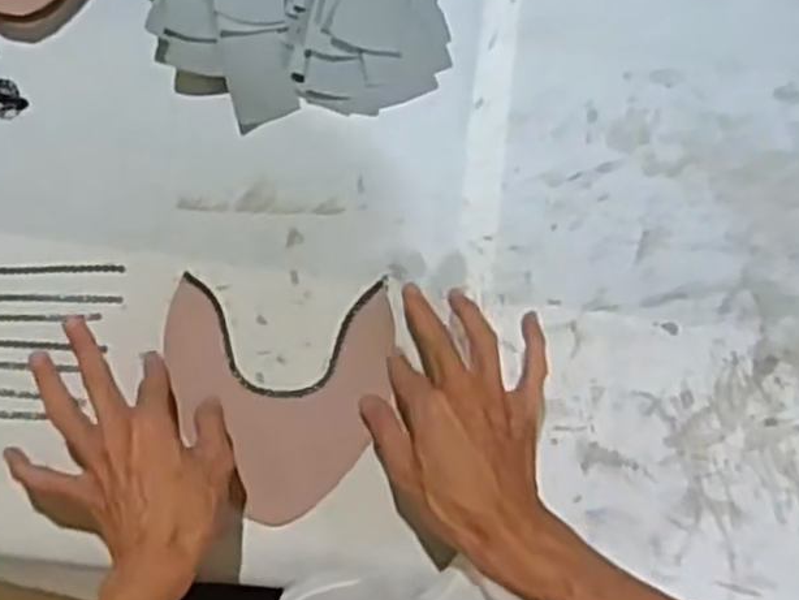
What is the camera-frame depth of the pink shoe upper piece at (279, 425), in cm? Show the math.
Edge pixels: (385, 282), (246, 518)
Physical span across the line of sight ≈ 19.3 cm
Span in pixels = √((385 - 246)² + (518 - 282)²) = 274 px
Focal length ≈ 950 px
Distance from the camera = focal length · physical span / span in pixels = 950 · 19.3 / 274 = 66.9 cm
